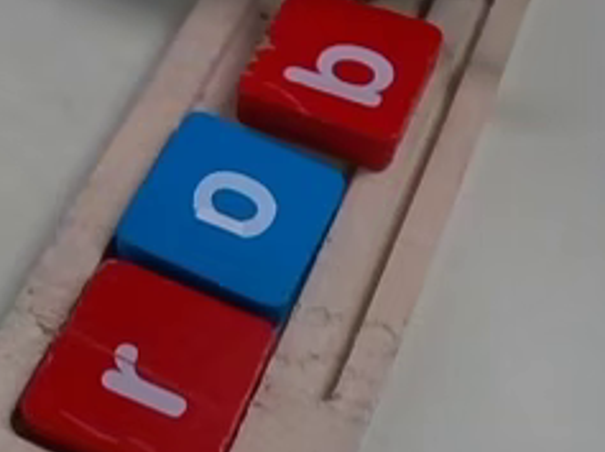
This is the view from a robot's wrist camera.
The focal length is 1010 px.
Operator: Using the camera axes x forward, y left, z up, what are the x, y, z coordinates of the blue tile in mm?
Robot: (168, -2, 20)
